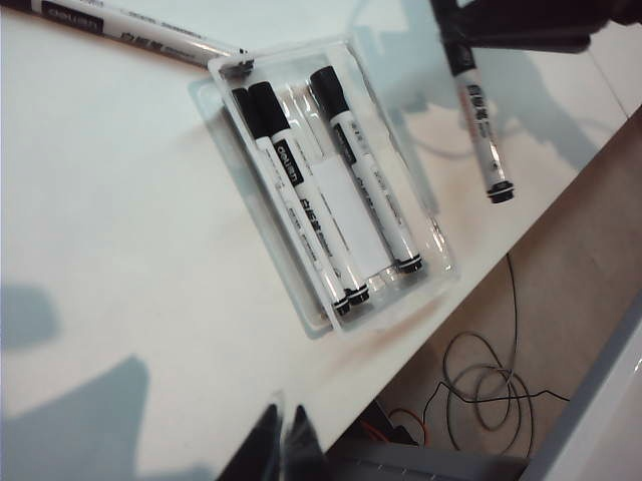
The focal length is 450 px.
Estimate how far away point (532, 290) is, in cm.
146.6
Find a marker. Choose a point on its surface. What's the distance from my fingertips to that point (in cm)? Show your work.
Where the fingertips would meet: pixel (284, 424), depth ≈ 9.5 cm
Marker: pixel (324, 82), depth ≈ 28.7 cm
Ahead = object depth - fingertip depth = 28.7 - 9.5 = 19.2 cm
Right of the fingertips ≈ 0.6 cm
Down from the fingertips ≈ -13.8 cm
Straight-line distance = √(ahead² + right² + down²) = √(19.2² + 0.6² + (-13.8)²) = 23.7 cm
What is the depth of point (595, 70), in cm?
47.5
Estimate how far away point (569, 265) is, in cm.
157.7
